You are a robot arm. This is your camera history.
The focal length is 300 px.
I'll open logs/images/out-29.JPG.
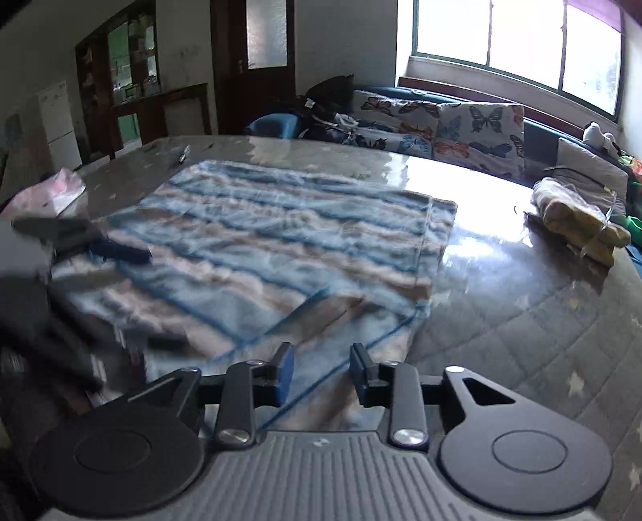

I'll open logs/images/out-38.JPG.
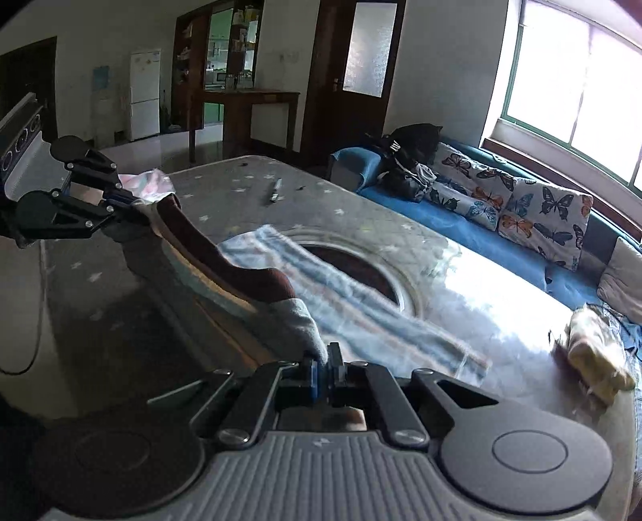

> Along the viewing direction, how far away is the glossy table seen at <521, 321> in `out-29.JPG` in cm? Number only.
22
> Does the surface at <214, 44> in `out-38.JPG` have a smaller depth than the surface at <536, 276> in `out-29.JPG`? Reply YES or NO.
NO
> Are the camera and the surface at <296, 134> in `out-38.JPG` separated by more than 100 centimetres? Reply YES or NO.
YES
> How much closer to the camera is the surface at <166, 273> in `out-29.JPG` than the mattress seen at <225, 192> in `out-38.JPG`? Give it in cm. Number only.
39
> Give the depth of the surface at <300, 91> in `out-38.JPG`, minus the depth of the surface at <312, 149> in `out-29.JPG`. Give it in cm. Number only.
182
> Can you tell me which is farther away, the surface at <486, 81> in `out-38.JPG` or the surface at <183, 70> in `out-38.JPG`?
surface at <183, 70> in `out-38.JPG`
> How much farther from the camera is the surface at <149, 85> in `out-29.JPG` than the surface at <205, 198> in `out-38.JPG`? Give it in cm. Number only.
147
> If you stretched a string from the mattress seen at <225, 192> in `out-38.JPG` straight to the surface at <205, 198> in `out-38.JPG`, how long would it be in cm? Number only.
5
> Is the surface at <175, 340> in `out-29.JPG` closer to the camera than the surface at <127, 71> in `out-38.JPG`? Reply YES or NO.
YES
